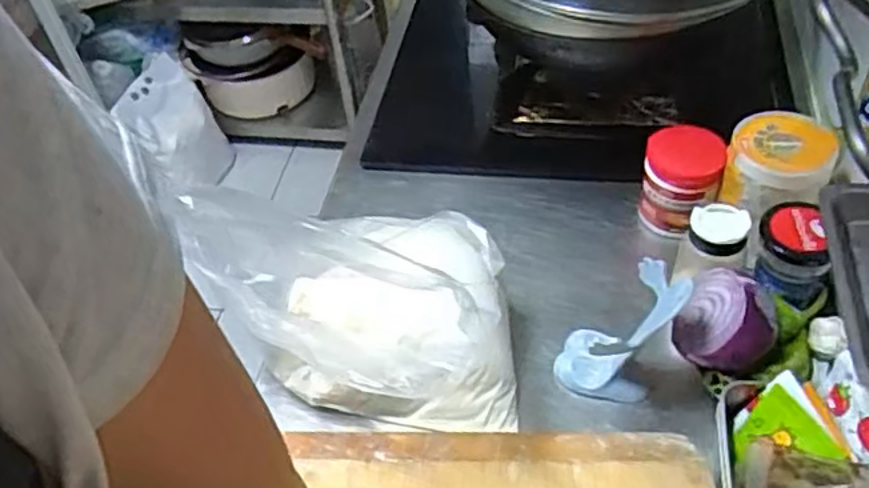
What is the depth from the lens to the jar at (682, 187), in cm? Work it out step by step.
Edge pixels: (679, 124), (679, 237)
Real size across the view: about 10.8 cm
Size in pixels = 237 - 124 = 113 px
Focal length: about 770 px
Distance from the camera = focal length * real size / size in pixels = 770 * 10.8 / 113 = 73.6 cm
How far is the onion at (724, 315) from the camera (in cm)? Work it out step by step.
Edge pixels: (725, 267), (725, 373)
Real size across the view: about 8.0 cm
Size in pixels = 373 - 267 = 106 px
Distance from the camera = focal length * real size / size in pixels = 770 * 8.0 / 106 = 58.1 cm
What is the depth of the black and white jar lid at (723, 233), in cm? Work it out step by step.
Edge pixels: (688, 229), (751, 229)
Real size across the view: about 5.2 cm
Size in pixels = 751 - 688 = 63 px
Distance from the camera = focal length * real size / size in pixels = 770 * 5.2 / 63 = 63.6 cm
